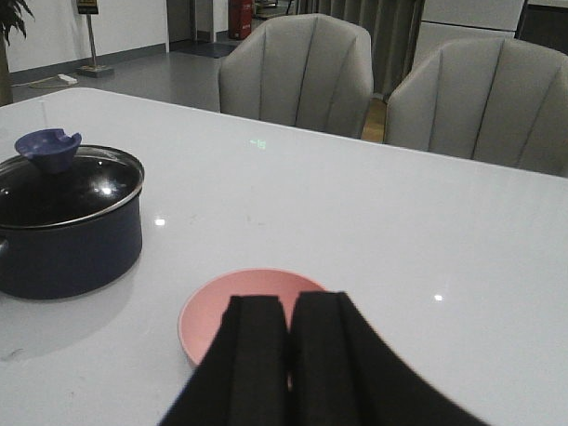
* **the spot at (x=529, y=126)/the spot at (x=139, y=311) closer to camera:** The spot at (x=139, y=311).
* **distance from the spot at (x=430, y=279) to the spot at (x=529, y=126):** 847 mm.
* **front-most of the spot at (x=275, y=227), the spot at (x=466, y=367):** The spot at (x=466, y=367).
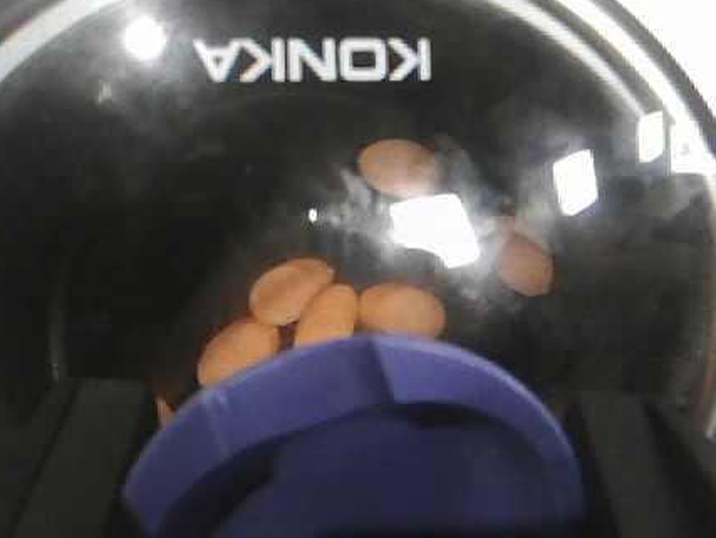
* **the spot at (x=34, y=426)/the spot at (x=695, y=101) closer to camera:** The spot at (x=34, y=426).
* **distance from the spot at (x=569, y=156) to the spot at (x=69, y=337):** 141 mm.
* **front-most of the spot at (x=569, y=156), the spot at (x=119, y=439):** The spot at (x=119, y=439).
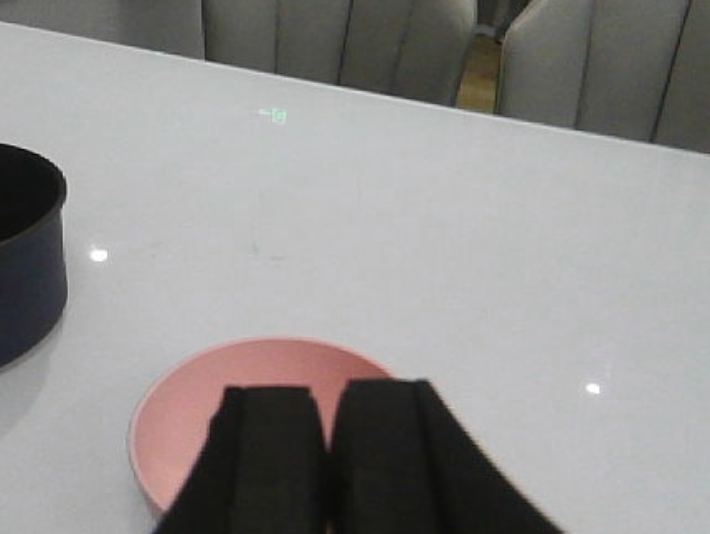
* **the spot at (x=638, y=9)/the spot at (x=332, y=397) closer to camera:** The spot at (x=332, y=397).
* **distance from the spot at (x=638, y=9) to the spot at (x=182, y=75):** 713 mm.
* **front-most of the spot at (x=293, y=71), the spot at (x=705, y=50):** The spot at (x=705, y=50).
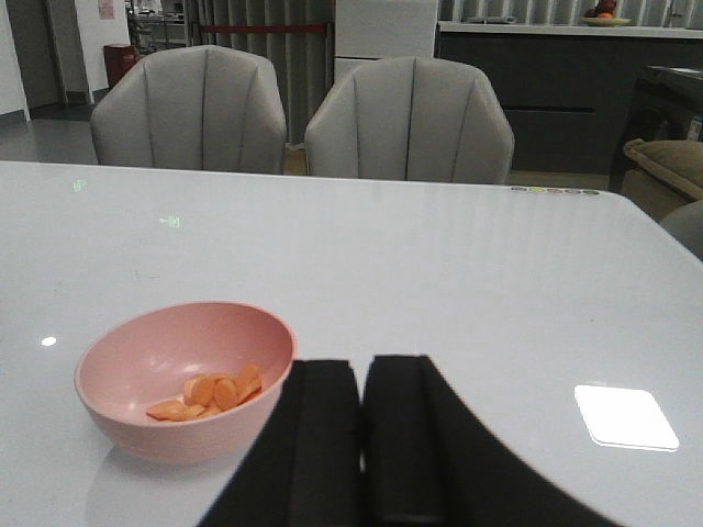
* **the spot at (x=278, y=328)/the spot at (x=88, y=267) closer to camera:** The spot at (x=278, y=328).
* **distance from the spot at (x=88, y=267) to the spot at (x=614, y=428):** 520 mm.
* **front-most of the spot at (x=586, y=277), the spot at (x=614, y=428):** The spot at (x=614, y=428).
